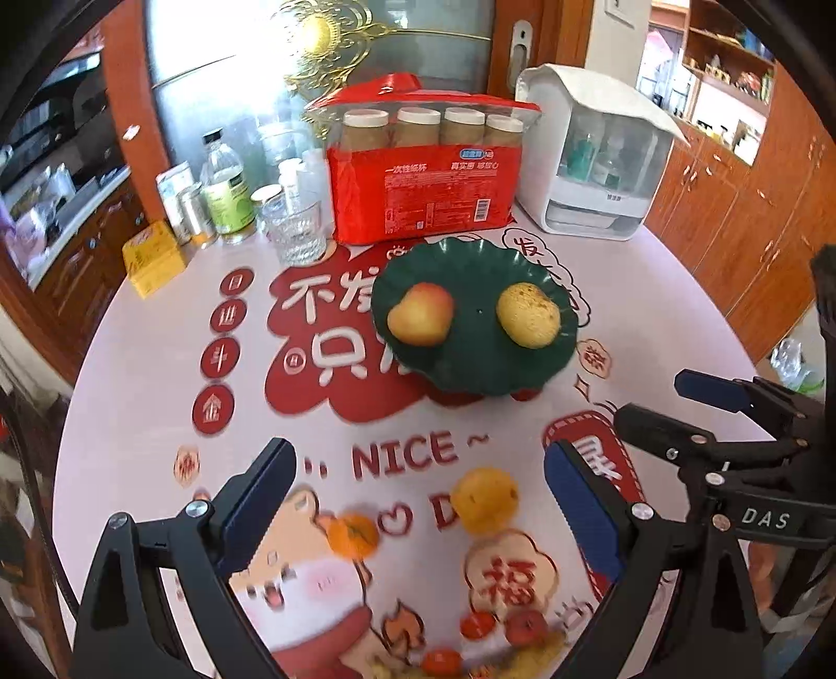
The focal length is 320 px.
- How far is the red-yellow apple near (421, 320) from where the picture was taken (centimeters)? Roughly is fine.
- The depth is 29 cm.
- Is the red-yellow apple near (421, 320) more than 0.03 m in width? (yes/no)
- yes
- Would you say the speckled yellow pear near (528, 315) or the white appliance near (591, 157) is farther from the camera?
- I think the white appliance.
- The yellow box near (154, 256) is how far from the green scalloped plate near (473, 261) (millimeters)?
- They're about 502 mm apart.
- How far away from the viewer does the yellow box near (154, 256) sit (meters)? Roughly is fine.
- The yellow box near (154, 256) sits about 0.37 m away.
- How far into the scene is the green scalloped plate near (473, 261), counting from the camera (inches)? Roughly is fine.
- Estimated at 16 in.
